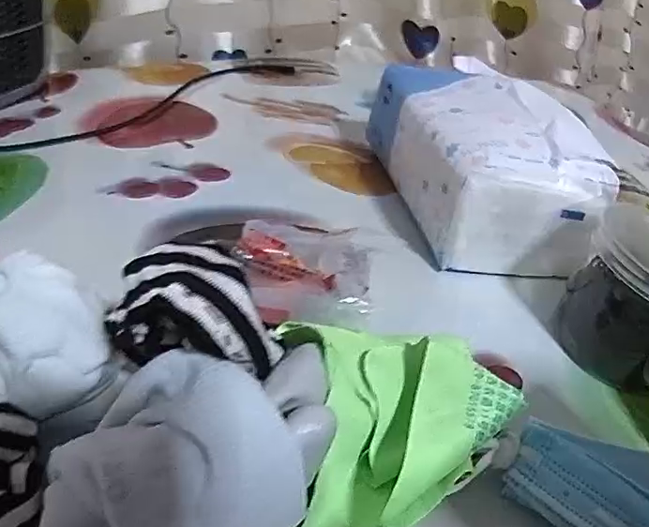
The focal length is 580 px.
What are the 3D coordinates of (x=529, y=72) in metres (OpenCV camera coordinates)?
(0.266, -0.265, 0.711)

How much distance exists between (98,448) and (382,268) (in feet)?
0.571

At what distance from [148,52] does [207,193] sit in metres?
0.301

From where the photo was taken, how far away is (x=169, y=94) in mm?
424

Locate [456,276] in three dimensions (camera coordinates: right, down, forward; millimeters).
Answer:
(64, 5, 276)

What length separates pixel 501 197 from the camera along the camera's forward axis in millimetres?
250

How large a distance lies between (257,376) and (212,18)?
1.568ft

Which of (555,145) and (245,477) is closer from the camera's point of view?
(245,477)

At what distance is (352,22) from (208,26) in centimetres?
17.5

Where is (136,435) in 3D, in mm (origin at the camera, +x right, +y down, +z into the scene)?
(-44, 39, 125)

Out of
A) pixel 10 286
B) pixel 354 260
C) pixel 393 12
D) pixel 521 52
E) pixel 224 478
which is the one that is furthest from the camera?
pixel 521 52

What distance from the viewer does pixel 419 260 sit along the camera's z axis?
28.1 centimetres

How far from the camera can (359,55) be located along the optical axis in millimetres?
652

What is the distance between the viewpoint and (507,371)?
0.751 ft

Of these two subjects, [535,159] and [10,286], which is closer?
[10,286]

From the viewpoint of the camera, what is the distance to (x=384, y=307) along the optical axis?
0.815 ft

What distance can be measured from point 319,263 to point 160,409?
0.366ft

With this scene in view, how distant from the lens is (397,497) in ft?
0.505

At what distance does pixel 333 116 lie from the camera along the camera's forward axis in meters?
0.419

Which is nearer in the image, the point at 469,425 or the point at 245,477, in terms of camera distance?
the point at 245,477

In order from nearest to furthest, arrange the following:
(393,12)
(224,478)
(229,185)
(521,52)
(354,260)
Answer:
(224,478)
(354,260)
(229,185)
(393,12)
(521,52)

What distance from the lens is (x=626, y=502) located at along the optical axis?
15.2 centimetres
